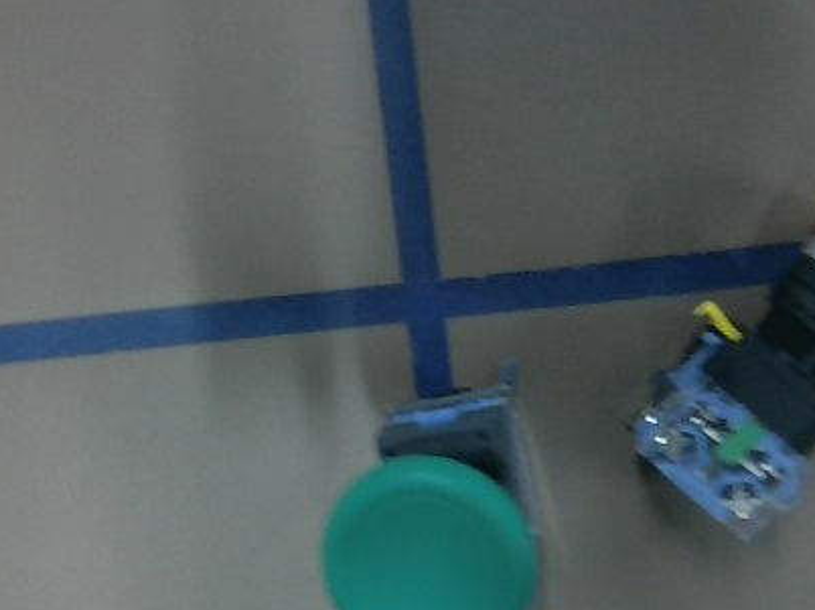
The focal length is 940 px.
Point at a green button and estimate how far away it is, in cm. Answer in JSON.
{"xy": [430, 558], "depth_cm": 16.5}
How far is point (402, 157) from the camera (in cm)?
23.6
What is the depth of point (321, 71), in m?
0.234
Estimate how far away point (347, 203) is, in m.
0.238
